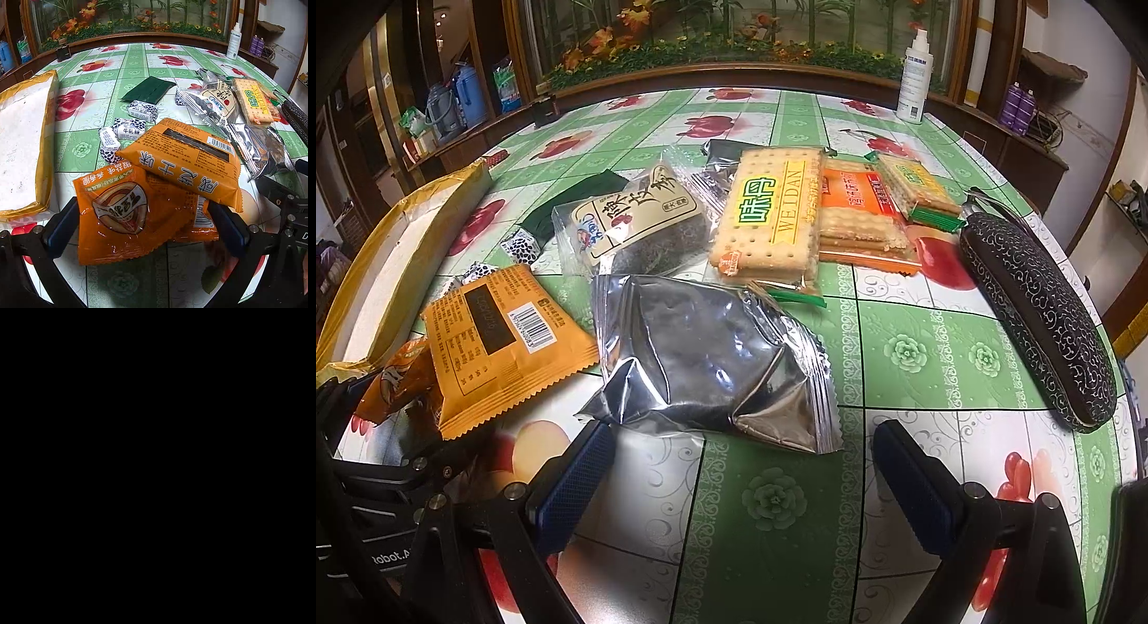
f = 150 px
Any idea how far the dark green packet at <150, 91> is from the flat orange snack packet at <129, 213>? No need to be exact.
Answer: ~17 centimeters
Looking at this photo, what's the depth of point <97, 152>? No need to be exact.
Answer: ~14 centimeters
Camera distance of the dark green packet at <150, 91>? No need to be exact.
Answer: ~20 centimeters
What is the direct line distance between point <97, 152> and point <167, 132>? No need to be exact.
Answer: ~7 centimeters
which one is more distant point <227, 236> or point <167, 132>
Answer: point <167, 132>
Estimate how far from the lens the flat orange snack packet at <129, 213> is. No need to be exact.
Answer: ~8 centimeters
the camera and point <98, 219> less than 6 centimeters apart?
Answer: nope
